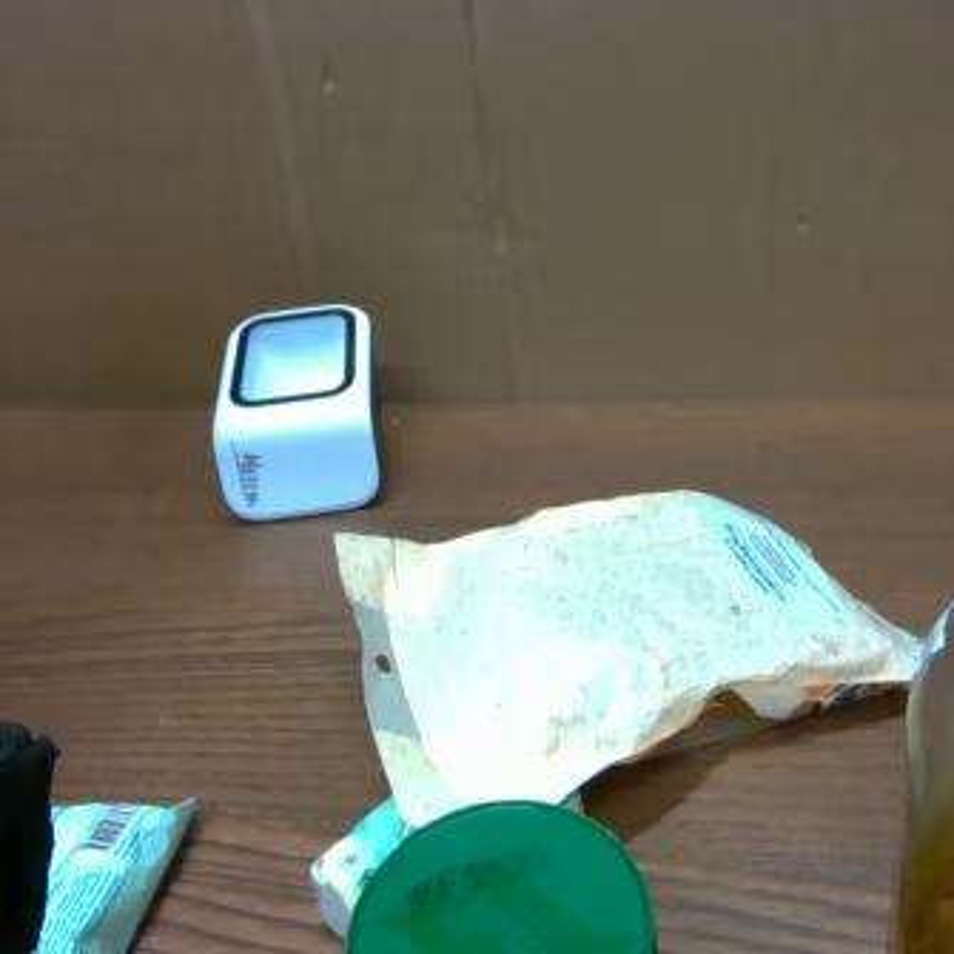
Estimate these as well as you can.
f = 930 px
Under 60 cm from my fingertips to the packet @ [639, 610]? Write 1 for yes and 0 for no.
1
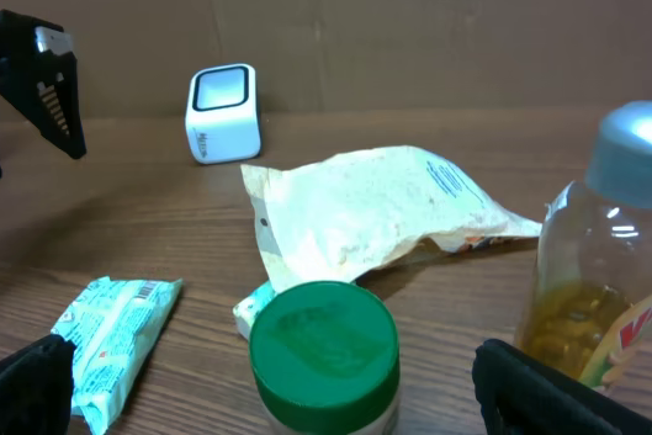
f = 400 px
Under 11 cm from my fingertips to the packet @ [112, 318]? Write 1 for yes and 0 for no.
0
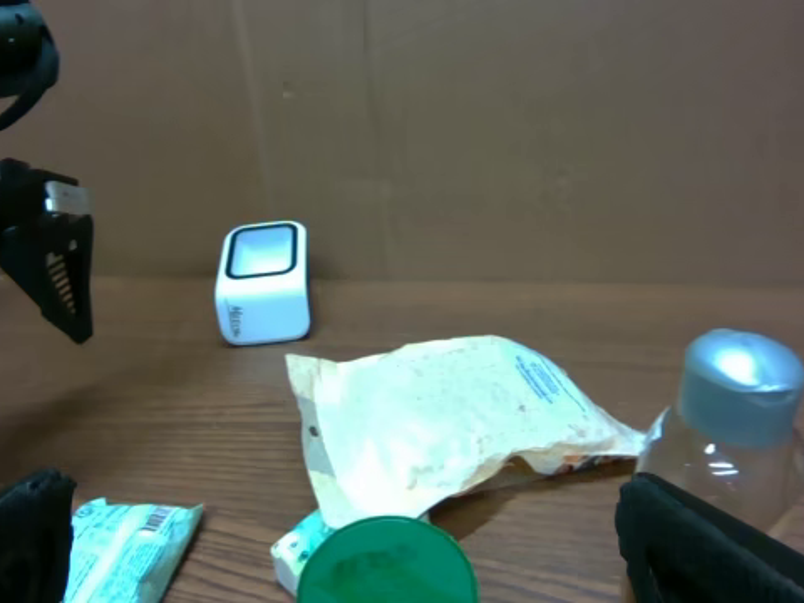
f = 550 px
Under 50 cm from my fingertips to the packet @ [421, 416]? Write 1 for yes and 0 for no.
1
